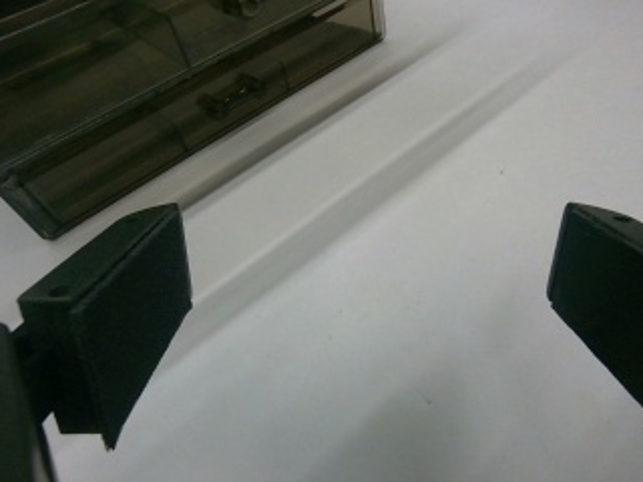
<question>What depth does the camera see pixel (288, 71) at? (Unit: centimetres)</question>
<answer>around 25.6 cm</answer>
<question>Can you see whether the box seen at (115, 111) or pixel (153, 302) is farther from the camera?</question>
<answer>the box seen at (115, 111)</answer>
